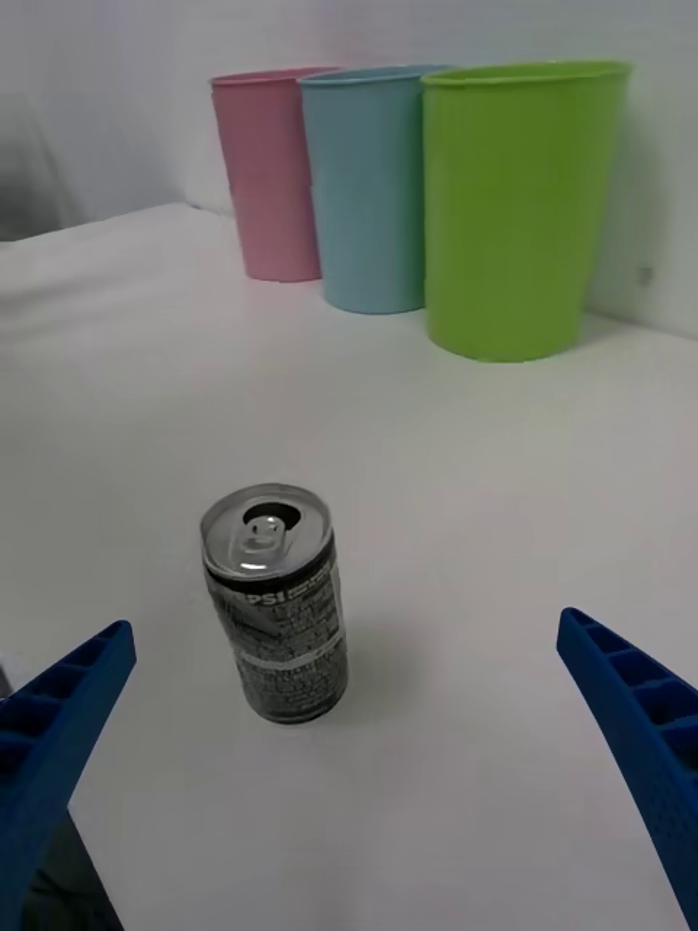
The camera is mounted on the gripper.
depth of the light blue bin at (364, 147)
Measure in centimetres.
53.7 centimetres
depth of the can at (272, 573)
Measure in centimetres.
20.2 centimetres
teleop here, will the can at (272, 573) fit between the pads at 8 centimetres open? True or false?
true
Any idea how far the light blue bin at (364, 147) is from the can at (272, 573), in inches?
18.9 inches
